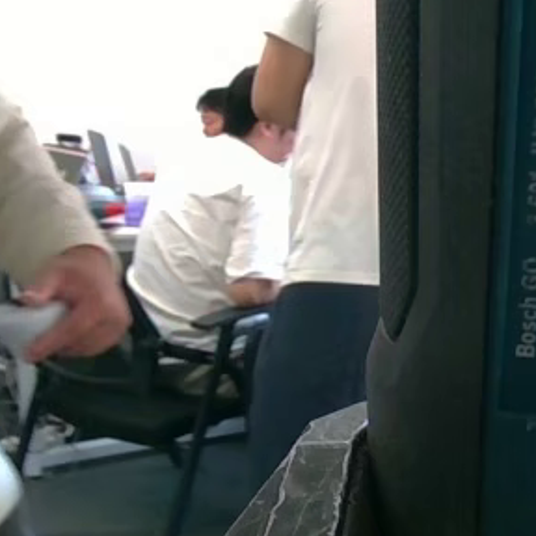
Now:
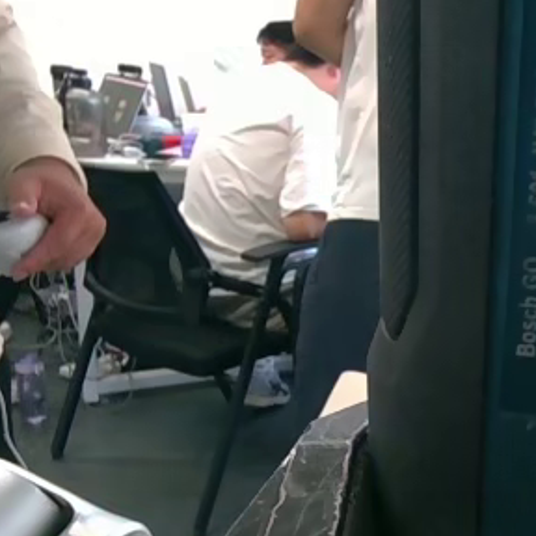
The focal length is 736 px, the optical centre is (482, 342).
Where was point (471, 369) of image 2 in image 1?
on the gripper
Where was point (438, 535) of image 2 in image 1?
on the gripper
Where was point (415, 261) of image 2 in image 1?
on the gripper
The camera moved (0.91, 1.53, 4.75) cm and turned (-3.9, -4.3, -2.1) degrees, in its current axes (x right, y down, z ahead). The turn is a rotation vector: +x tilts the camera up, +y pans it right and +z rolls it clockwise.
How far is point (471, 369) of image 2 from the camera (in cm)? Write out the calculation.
In image 1: it moves with the camera, so can't triangulate
Estimated depth ≈ 6.3 cm
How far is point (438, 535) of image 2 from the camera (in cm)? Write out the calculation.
In image 1: it moves with the camera, so can't triangulate
Estimated depth ≈ 7.0 cm
